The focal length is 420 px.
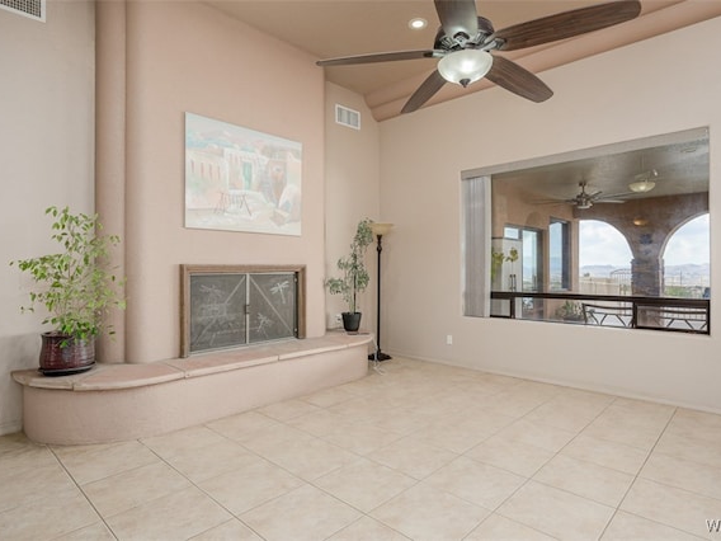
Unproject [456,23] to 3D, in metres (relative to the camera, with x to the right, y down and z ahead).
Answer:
(0.54, -1.38, 2.34)

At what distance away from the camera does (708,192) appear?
12.1 ft

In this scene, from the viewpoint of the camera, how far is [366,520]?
214cm

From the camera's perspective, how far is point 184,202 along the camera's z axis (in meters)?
3.96

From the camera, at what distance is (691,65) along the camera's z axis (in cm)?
371

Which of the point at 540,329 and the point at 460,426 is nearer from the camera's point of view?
the point at 460,426

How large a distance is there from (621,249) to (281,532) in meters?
4.15

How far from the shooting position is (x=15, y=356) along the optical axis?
3.38m

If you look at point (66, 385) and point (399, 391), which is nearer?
point (66, 385)

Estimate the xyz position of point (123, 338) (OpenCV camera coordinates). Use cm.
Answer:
(-204, 59, 368)

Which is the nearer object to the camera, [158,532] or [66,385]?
[158,532]

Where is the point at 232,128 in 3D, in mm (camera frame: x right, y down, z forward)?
(-1293, -1439, 4307)

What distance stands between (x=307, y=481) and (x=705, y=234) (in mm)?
4023

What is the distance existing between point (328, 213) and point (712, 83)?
417 cm

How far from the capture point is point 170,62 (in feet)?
12.7

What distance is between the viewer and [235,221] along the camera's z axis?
432 centimetres

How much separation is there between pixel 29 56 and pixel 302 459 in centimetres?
382

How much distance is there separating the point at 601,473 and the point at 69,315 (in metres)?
3.82

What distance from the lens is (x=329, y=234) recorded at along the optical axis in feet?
18.6

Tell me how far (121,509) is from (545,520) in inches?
87.1

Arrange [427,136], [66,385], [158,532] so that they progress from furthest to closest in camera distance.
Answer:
[427,136] > [66,385] > [158,532]

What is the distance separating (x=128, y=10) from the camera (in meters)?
3.68

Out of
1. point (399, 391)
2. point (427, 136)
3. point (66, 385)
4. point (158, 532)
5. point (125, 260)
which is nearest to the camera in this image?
point (158, 532)
